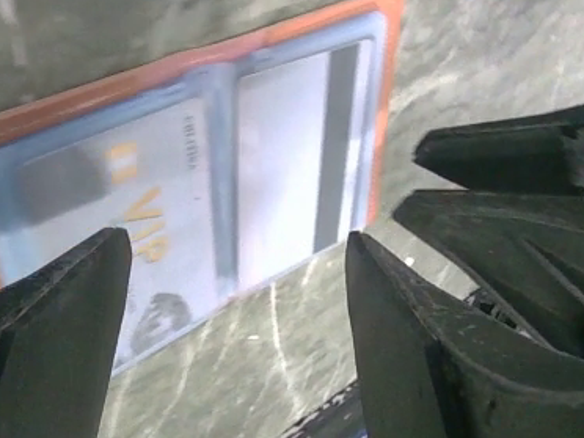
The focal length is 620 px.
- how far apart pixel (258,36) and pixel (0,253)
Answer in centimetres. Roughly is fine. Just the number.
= 9
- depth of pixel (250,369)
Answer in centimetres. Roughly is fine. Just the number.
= 28
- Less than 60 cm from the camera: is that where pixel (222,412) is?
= Yes
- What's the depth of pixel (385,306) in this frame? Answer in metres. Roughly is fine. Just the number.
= 0.11
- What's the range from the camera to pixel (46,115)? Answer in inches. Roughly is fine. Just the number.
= 6
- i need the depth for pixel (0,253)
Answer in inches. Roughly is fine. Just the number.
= 6
